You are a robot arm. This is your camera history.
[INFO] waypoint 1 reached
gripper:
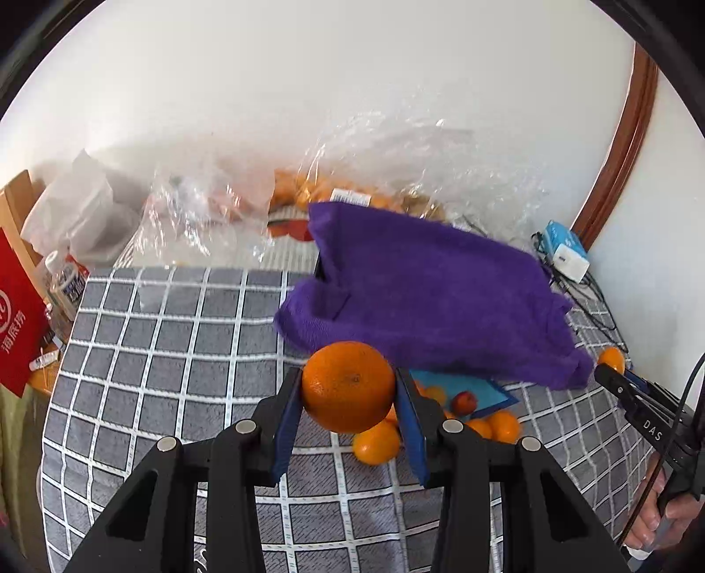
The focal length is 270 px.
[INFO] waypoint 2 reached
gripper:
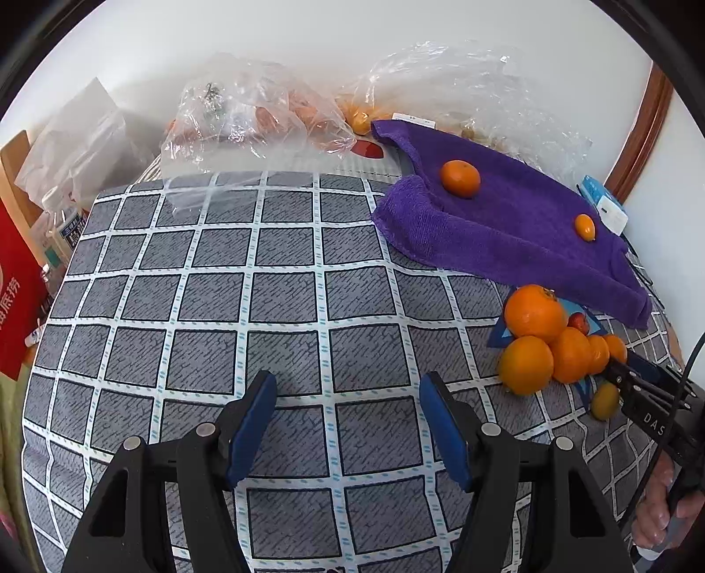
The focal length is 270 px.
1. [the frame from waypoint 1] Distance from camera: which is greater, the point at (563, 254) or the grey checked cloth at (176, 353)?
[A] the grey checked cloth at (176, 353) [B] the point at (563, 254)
[B] the point at (563, 254)
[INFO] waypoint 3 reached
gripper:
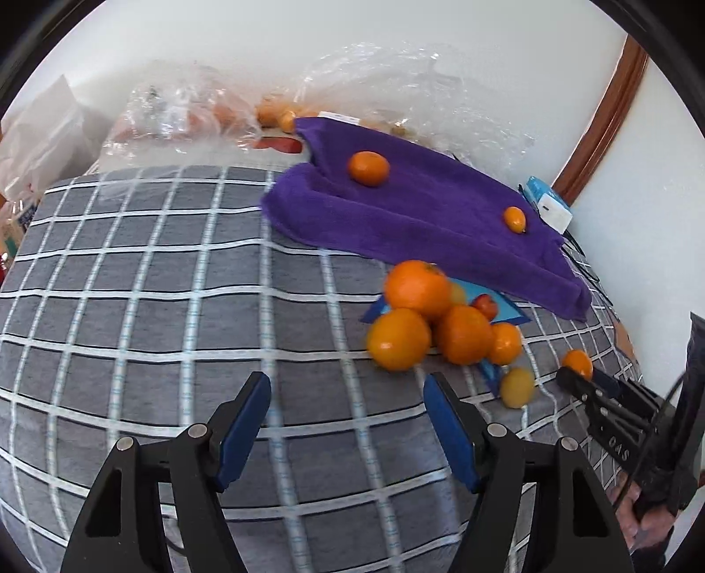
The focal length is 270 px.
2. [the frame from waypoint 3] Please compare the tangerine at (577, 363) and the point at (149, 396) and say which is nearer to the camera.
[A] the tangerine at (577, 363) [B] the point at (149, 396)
[B] the point at (149, 396)
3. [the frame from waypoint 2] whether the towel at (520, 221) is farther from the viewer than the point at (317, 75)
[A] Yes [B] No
[B] No
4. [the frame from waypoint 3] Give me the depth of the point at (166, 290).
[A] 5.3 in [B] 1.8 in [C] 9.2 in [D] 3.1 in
[A] 5.3 in
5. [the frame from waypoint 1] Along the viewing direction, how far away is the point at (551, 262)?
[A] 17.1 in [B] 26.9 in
[A] 17.1 in
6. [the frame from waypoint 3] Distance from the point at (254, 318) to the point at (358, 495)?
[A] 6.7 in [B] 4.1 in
[B] 4.1 in
